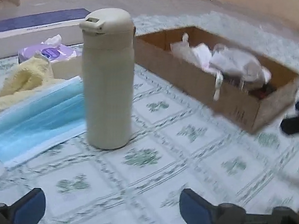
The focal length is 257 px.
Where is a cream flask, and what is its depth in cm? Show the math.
Location: (108, 82)
Edge pixels: (82, 80), (133, 77)
Size in pixels = √((133 − 82)² + (80 − 77)²) = 51 px
Physical size ≈ 6.4 cm
Distance = focal length × physical size ÷ size in pixels = 257 × 6.4 ÷ 51 = 32.3 cm
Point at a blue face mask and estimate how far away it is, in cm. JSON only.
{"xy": [38, 119], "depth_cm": 37.3}
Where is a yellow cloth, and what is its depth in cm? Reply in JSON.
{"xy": [24, 78], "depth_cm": 42.5}
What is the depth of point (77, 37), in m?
0.684
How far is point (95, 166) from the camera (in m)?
0.332
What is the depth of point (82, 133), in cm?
38.6
